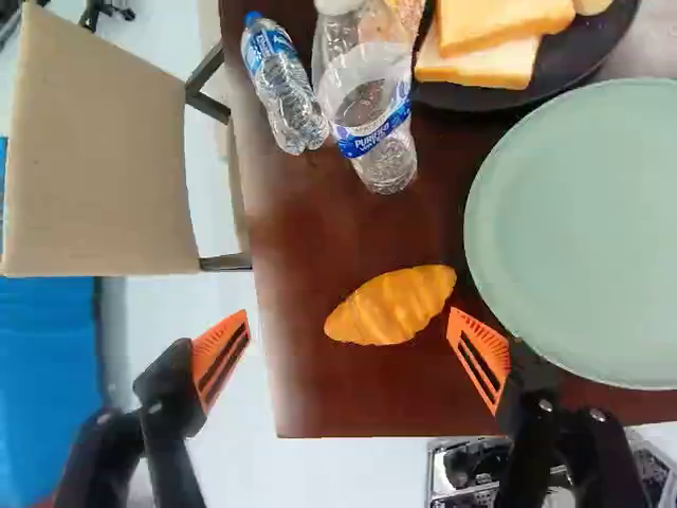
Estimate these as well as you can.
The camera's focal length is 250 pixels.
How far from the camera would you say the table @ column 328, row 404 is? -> In this image, the depth of the table @ column 328, row 404 is roughly 0.284 m.
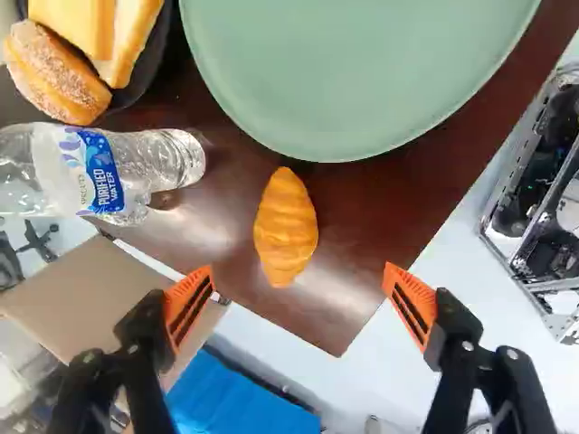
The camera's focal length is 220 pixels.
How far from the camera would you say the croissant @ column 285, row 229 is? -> In this image, the depth of the croissant @ column 285, row 229 is roughly 0.207 m.
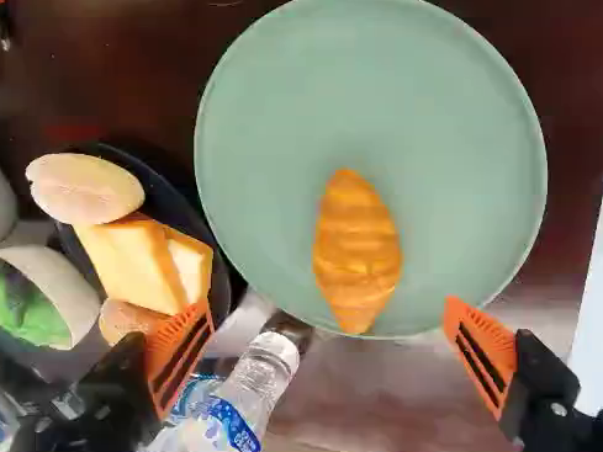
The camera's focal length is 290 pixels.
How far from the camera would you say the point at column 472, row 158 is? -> In this image, the depth of the point at column 472, row 158 is roughly 0.175 m.
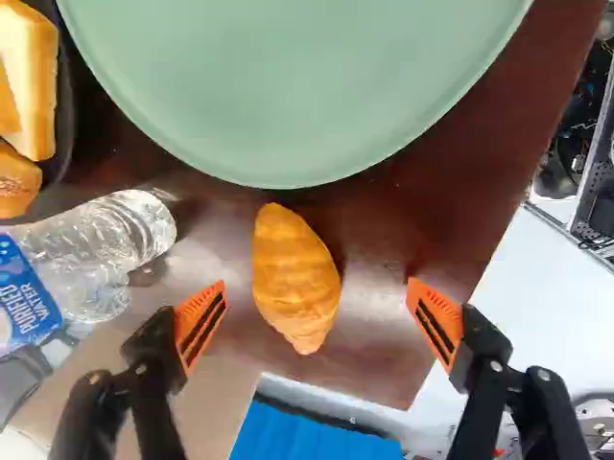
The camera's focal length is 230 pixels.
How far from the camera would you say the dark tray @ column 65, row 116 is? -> In this image, the depth of the dark tray @ column 65, row 116 is roughly 0.170 m.
